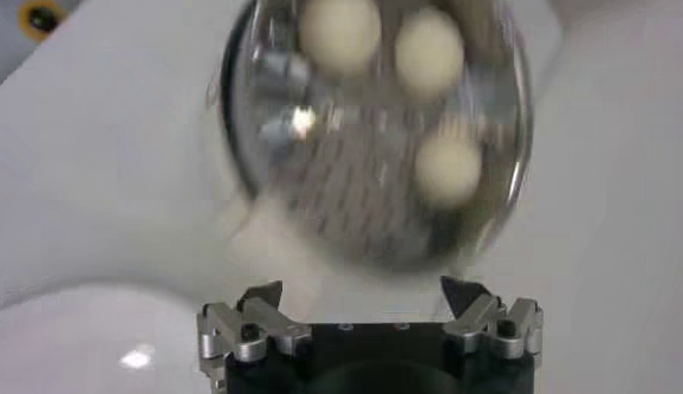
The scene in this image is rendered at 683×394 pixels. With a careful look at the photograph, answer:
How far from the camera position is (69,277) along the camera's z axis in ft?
1.261

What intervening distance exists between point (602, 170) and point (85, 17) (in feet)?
2.280

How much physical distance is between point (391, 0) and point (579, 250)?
16.53 inches

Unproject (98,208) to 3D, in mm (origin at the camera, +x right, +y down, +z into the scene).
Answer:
(-248, 12, 398)

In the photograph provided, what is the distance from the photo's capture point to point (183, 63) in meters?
0.439

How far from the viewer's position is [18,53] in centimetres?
76.2

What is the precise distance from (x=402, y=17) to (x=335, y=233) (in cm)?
23.2

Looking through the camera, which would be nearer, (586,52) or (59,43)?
(59,43)

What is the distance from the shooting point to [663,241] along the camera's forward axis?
1.524 feet

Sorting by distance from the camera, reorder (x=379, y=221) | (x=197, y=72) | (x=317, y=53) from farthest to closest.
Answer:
(x=197, y=72) > (x=379, y=221) > (x=317, y=53)

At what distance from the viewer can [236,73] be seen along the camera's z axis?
11.67 inches

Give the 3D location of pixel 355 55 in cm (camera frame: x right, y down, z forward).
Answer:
(1.3, -13.1, 35.9)

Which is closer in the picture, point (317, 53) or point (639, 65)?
point (317, 53)

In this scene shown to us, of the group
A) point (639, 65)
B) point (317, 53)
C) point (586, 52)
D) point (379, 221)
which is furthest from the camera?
point (586, 52)

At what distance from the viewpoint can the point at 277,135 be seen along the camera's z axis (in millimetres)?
337

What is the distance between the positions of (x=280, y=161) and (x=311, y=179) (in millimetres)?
33

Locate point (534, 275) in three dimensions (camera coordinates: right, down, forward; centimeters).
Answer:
(28.5, 11.5, 56.6)

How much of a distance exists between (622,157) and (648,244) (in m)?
0.152

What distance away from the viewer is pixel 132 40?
415 millimetres

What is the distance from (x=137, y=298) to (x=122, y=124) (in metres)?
0.181

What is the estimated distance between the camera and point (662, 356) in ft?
1.327

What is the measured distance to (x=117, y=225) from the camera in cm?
40.5
